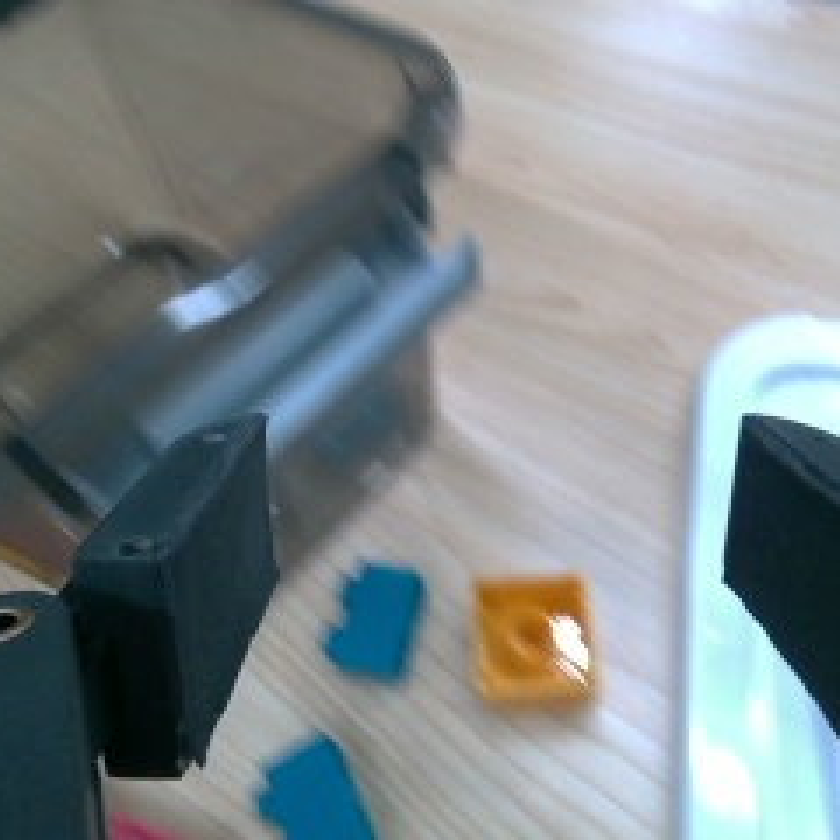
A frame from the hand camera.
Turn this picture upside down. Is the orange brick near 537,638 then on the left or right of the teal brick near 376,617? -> left
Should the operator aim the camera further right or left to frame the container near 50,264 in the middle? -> left
